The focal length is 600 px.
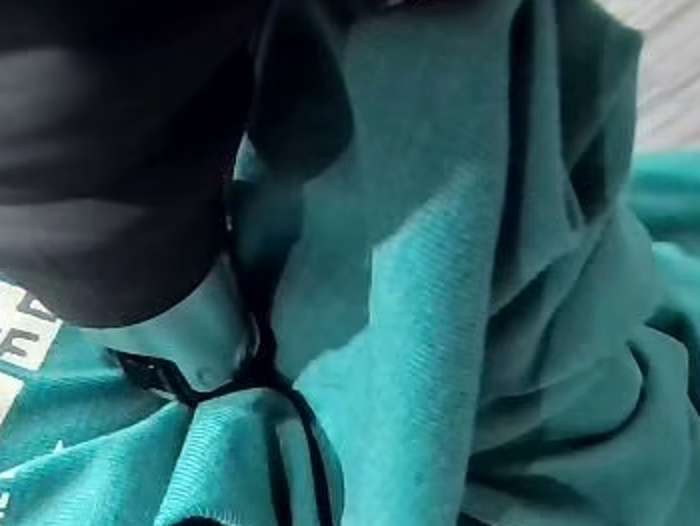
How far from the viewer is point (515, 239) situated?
0.225ft

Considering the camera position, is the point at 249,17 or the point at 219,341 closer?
the point at 249,17

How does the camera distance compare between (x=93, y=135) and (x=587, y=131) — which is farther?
(x=587, y=131)

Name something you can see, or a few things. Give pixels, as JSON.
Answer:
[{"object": "teal cloth", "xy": [507, 371]}]

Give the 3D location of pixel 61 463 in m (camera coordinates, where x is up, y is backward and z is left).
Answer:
(-0.029, -0.084, 0.042)

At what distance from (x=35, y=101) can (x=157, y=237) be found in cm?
2.0

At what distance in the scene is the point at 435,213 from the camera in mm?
63

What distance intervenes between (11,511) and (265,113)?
0.070 m

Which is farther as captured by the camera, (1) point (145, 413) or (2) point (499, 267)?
(1) point (145, 413)

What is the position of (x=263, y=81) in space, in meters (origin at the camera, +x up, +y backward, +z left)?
(0.020, -0.067, 0.010)

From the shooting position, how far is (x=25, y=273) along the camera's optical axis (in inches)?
2.41

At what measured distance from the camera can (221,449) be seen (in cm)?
8.1

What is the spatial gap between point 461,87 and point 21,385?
0.074m

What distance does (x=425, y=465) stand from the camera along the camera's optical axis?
70 mm

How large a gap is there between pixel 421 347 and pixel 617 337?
0.040m

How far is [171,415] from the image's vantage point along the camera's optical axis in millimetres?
89

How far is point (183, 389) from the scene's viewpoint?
0.093 m

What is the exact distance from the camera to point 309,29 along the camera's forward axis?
0.062 metres
